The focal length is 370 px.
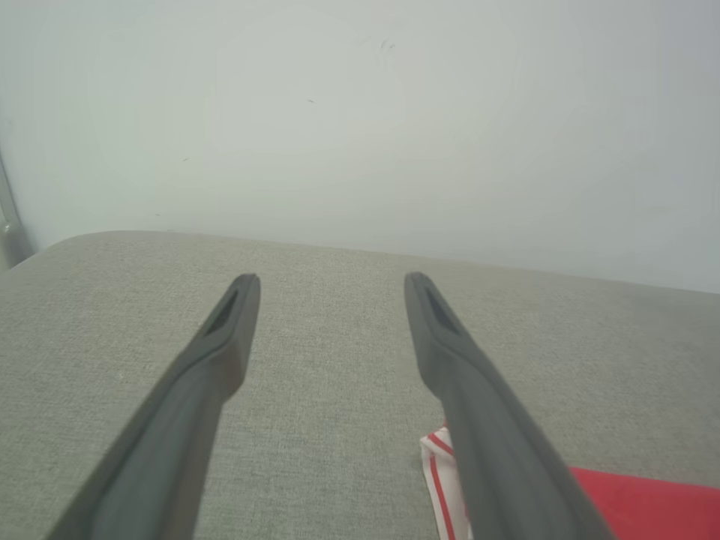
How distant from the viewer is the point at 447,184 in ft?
2.131

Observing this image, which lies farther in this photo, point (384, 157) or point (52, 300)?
point (384, 157)

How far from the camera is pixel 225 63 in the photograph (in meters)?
0.550

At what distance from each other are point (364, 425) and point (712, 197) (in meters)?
0.813

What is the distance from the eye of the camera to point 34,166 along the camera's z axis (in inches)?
24.86

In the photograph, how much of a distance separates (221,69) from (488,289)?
513 mm

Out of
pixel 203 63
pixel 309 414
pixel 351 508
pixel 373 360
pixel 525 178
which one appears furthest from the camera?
pixel 525 178

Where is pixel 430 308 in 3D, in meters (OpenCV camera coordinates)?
(0.017, 0.009, 0.090)

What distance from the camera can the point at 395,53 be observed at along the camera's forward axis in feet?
1.799

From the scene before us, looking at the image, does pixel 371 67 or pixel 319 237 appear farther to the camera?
pixel 319 237

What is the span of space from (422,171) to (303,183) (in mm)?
210

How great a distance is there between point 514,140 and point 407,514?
1.933 ft

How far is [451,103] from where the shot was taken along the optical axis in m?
0.585

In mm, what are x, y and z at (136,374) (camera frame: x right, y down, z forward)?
(-159, 75, 257)

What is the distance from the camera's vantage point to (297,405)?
0.831 feet

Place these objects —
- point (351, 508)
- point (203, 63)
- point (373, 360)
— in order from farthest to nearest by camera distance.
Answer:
point (203, 63)
point (373, 360)
point (351, 508)

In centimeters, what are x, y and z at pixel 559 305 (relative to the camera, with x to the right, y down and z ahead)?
(22.4, 3.9, 42.1)

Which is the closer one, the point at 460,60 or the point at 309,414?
the point at 309,414

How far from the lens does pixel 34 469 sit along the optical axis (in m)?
0.194

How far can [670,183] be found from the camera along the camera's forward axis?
65.9 cm

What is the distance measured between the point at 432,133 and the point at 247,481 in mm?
561

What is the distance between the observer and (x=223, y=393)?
78mm
